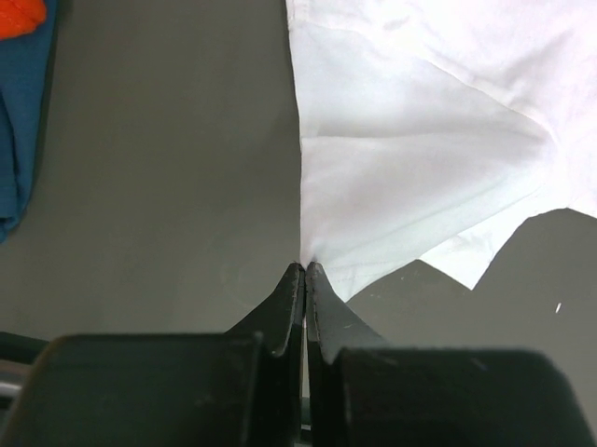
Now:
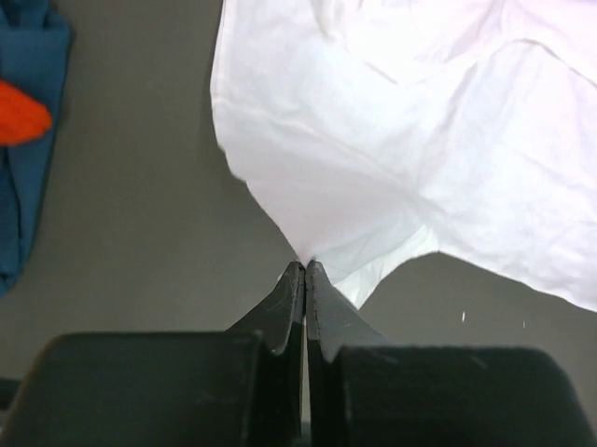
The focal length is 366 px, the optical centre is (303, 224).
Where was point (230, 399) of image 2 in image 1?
on the gripper
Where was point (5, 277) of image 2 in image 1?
[3, 221]
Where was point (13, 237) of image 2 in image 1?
[8, 172]
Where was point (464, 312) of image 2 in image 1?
[559, 303]
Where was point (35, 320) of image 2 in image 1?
[44, 273]
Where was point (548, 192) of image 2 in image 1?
out of view
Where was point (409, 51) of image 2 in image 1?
out of view
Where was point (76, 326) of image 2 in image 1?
[91, 283]
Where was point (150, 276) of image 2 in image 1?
[180, 230]
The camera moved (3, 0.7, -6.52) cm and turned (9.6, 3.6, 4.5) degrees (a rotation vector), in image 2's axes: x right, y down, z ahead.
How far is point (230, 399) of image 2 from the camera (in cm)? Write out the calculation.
Match in image 1: it moves with the camera, so can't triangulate
Estimated depth ≈ 3.1 cm
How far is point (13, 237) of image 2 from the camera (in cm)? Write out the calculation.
Match in image 1: (8, 172)
Lens distortion: small
Corrected for the turn = (8, 172) rotated by (-9.6, -3.6, -4.5) degrees = (-31, 258)
Shift in x = -31 − 13 = -44 px
Pixels from centre = -31 − 303 = -334 px
Depth = (focal length × move right − pixels from centre × move ahead) / shift = (366 × 3 − (-334) × (-6.52)) / (-44) = (1098 − 2177.68) / (-44) = -1079.68 / (-44) = 24.5 cm
